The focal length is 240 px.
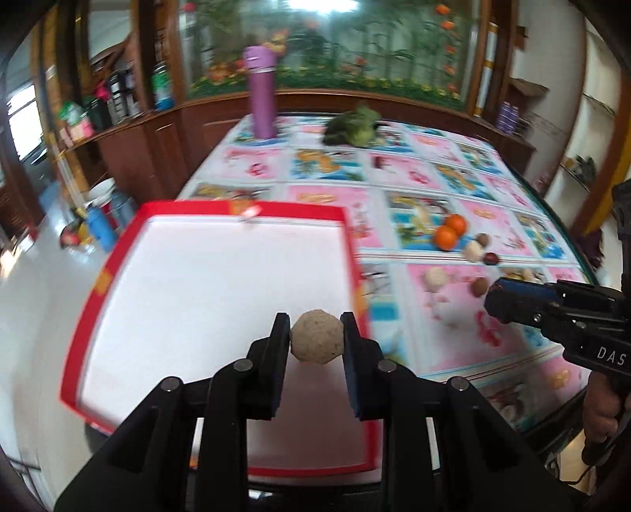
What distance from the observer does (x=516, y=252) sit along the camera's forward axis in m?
0.282

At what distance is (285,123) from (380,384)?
2.147 ft

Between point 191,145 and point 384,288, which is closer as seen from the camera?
point 384,288

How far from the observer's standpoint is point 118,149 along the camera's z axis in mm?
1006

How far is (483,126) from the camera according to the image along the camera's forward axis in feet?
3.550

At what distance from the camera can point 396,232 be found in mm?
295

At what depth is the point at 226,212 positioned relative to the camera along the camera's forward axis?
0.908ft

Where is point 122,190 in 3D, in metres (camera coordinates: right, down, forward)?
(-1.229, -0.445, 1.162)

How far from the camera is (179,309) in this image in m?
0.198

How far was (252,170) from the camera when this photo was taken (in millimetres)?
392

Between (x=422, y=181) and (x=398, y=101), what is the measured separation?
1.058 m

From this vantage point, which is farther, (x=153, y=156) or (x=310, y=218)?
(x=153, y=156)

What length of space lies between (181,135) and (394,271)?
4.849 feet

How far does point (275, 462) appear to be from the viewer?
124mm

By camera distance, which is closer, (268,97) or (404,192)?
(404,192)

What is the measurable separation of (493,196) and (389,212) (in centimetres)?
28.6

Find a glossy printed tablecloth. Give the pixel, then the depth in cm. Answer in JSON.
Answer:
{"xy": [410, 173], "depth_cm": 40.5}

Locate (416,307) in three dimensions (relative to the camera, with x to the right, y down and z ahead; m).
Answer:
(0.103, 0.047, 0.221)
